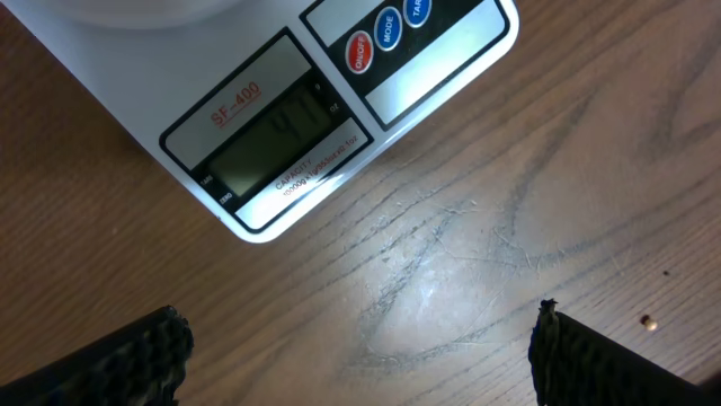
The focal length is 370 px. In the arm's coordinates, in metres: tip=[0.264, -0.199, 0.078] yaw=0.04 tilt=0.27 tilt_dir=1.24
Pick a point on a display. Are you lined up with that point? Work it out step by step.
Display: pixel (278, 137)
Spot straight below the gripper: (344, 235)
Gap right in the image ≈ -0.027 m
Gap up in the image ≈ 0.048 m
Image right, in the arm's axes = (cos(yaw), sin(yaw)) = (cos(0.04), sin(0.04)) = (0.999, 0.040)
Image up, in the arm's axes = (-sin(yaw), cos(yaw)) = (-0.040, 0.999)
Move = gap right × image right + gap up × image up = -0.027 × (0.999, 0.040) + 0.048 × (-0.040, 0.999) = (-0.029, 0.047) m
Target = tip + move = (0.264, -0.199) + (-0.029, 0.047) = (0.235, -0.152) m
Distance to move = √((-0.029)² + 0.047²) = 0.055 m
Lined up (within 0.02 m)? 0.055 ≥ 0.02, so no
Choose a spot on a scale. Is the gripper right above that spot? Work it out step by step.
Scale: pixel (266, 94)
Spot straight below the gripper: (344, 235)
Gap right in the image ≈ -0.031 m
Gap up in the image ≈ 0.064 m
Image right, in the arm's axes = (cos(yaw), sin(yaw)) = (cos(0.04), sin(0.04)) = (0.999, 0.040)
Image up, in the arm's axes = (-sin(yaw), cos(yaw)) = (-0.040, 0.999)
Move = gap right × image right + gap up × image up = -0.031 × (0.999, 0.040) + 0.064 × (-0.040, 0.999) = (-0.034, 0.063) m
Target = tip + move = (0.264, -0.199) + (-0.034, 0.063) = (0.230, -0.136) m
Distance to move = √((-0.034)² + 0.063²) = 0.072 m
Lined up (within 0.02 m)? 0.072 ≥ 0.02, so no
